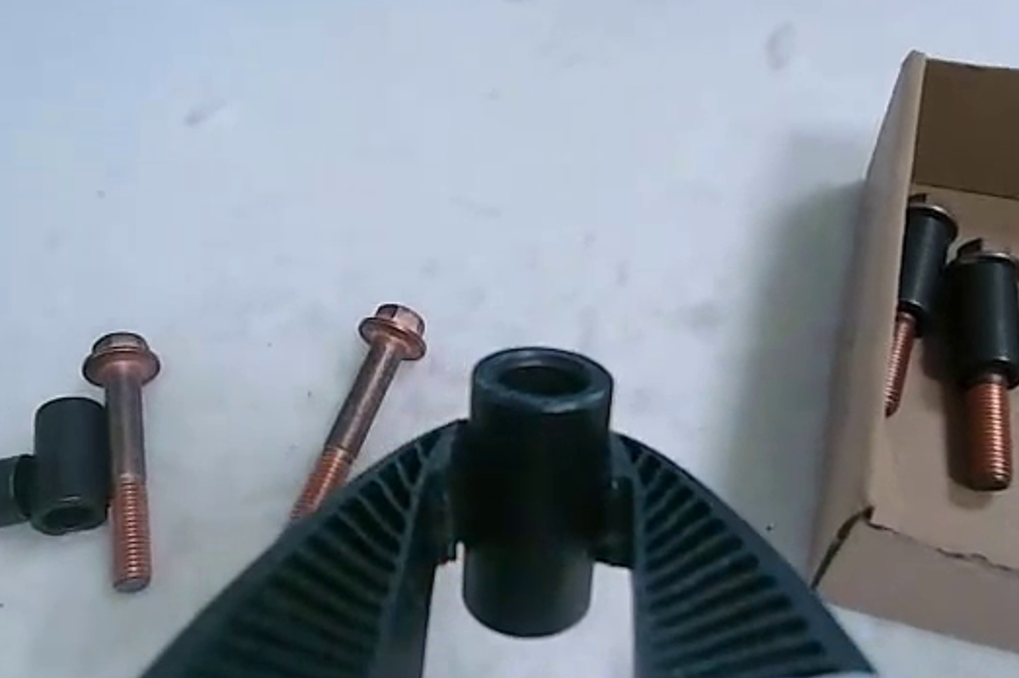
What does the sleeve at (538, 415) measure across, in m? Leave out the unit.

0.021

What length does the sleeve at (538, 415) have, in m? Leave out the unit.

0.042

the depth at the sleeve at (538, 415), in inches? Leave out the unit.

4.5

